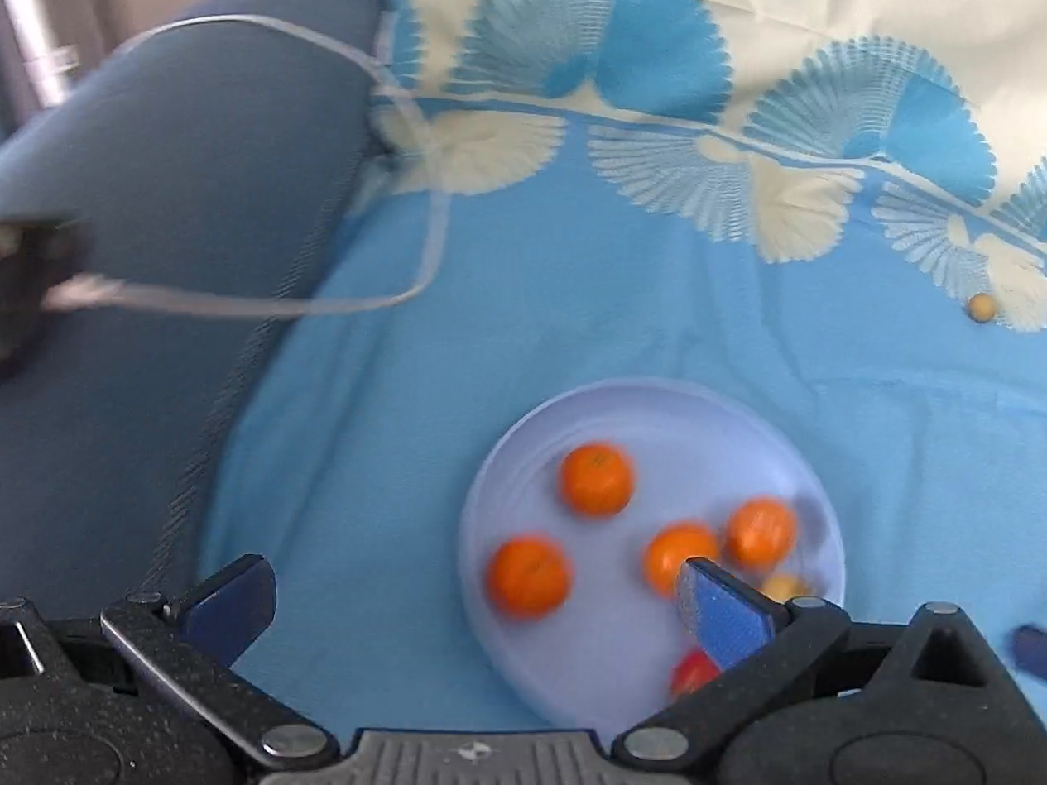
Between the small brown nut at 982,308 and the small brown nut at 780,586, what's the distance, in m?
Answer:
~0.365 m
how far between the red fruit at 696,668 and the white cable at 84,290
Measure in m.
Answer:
Around 0.286 m.
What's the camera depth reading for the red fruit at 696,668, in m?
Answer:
I'd say 0.240 m.
